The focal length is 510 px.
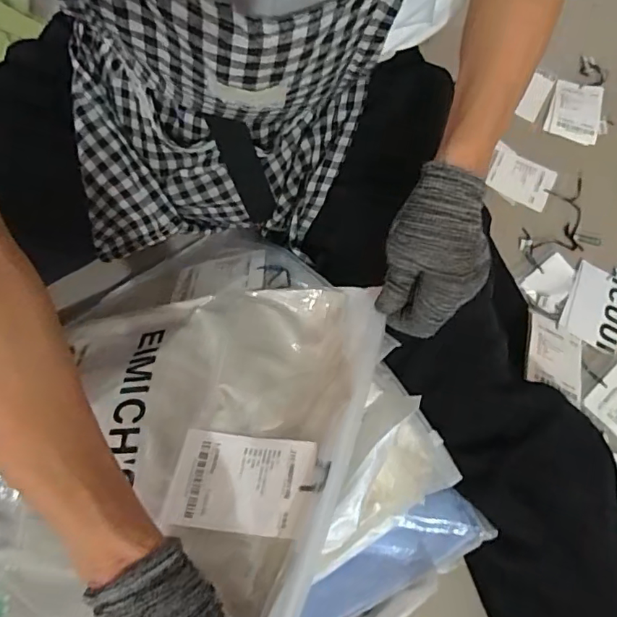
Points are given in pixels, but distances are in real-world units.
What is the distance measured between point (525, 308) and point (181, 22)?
0.469 m

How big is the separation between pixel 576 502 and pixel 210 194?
0.442 meters

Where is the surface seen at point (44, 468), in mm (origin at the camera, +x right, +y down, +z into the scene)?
(-133, 80, 273)

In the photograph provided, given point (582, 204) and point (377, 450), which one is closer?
point (377, 450)

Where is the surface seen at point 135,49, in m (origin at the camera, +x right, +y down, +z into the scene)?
(-0.107, -0.162, 0.312)

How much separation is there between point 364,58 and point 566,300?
389mm

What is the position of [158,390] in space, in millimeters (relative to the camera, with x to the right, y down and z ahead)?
(-128, 69, 449)

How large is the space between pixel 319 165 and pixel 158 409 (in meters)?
0.266

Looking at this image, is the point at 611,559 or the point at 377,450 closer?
the point at 377,450

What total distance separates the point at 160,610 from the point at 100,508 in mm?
59

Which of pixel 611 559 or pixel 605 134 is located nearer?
pixel 611 559

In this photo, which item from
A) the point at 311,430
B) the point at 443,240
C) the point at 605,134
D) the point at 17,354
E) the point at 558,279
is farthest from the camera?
the point at 605,134

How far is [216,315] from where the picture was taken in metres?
0.478

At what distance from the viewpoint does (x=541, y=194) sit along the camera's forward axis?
63.0 centimetres

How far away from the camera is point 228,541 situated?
1.213 feet

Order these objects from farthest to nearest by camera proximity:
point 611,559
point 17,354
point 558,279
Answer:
1. point 558,279
2. point 611,559
3. point 17,354

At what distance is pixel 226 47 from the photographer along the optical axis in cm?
26.8

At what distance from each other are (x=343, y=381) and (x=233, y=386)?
0.297 feet

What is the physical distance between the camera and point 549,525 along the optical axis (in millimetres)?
409

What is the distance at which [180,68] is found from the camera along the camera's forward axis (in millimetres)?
317

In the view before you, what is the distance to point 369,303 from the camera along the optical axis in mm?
408

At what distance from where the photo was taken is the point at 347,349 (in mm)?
406

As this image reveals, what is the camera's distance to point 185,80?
0.331 m
